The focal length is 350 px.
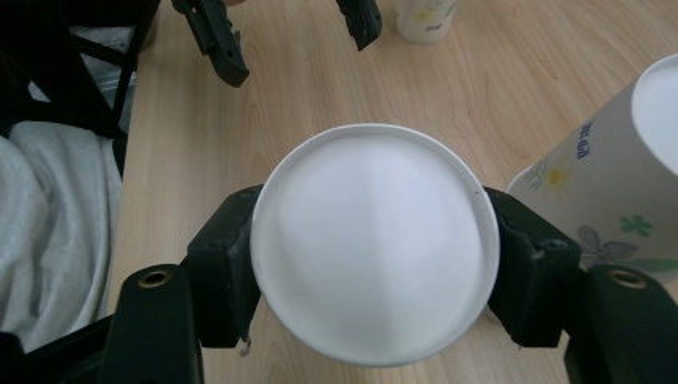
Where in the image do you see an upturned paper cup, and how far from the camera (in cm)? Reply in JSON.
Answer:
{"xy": [373, 242], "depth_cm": 7.8}

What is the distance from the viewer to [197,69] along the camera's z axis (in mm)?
369

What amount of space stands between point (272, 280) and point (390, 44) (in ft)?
1.11

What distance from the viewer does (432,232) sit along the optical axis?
0.257 ft

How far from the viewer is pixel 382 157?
83 millimetres

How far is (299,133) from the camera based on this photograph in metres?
0.32

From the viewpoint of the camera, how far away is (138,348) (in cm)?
5.2

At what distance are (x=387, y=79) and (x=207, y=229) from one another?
0.978 ft

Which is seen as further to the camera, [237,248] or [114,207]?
[114,207]

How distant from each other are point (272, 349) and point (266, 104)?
0.22 metres

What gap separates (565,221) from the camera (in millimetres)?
125

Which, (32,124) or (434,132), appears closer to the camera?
(434,132)

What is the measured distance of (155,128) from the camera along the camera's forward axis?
1.110ft

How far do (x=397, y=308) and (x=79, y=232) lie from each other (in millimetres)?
320

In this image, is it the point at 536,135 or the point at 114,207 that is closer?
the point at 536,135

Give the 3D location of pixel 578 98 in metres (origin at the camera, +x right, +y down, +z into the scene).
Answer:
(0.214, -0.083, 0.308)

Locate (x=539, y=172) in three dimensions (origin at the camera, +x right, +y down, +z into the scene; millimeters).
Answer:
(83, -8, 142)

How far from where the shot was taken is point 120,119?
0.43m
